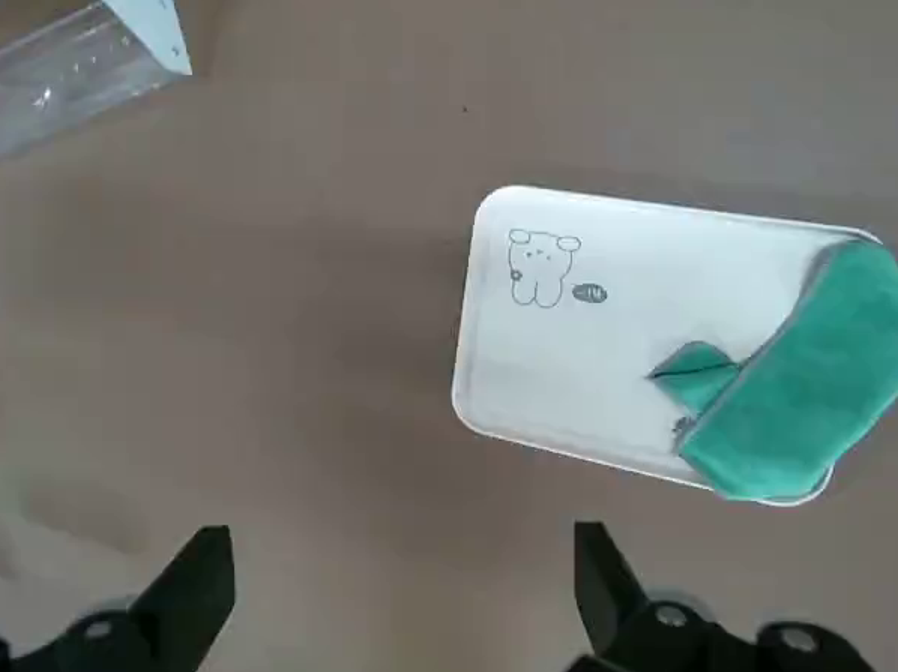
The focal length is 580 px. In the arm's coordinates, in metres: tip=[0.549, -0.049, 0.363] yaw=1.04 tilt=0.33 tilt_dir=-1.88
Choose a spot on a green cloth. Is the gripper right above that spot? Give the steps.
Green cloth: at (777, 417)
Going straight down, the gripper lands at: (566, 311)
Error right in the picture ≈ 0.161 m
Error up in the picture ≈ -0.068 m
Picture right, in the arm's axes = (cos(yaw), sin(yaw)) = (cos(1.04), sin(1.04)) = (0.506, 0.862)
Picture up, in the arm's axes = (-sin(yaw), cos(yaw)) = (-0.862, 0.506)
Move = error right × picture right + error up × picture up = 0.161 × (0.506, 0.862) + (-0.068) × (-0.862, 0.506) = (0.140, 0.104) m
Target = tip + move = (0.549, -0.049) + (0.140, 0.104) = (0.689, 0.055) m
Length of the move = √(0.140² + 0.104²) = 0.174 m
Lined up (within 0.02 m)? 0.174 ≥ 0.02, so no
